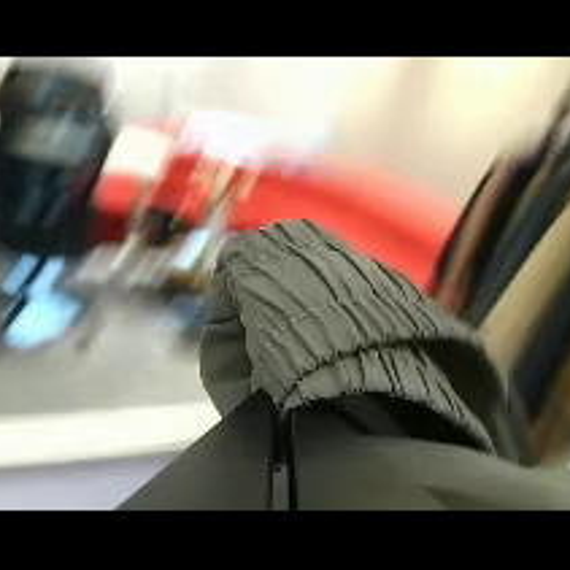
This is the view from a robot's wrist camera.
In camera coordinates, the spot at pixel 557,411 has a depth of 134.7 cm.
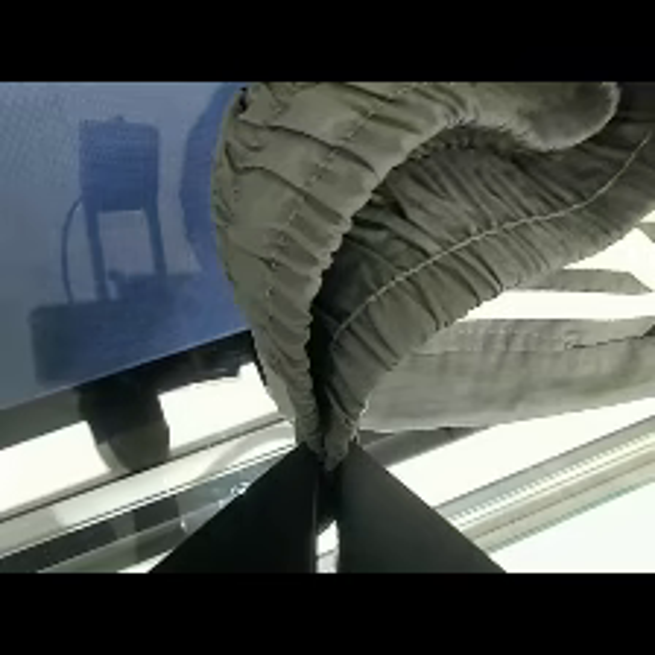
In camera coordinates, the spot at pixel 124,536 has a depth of 24.7 cm.
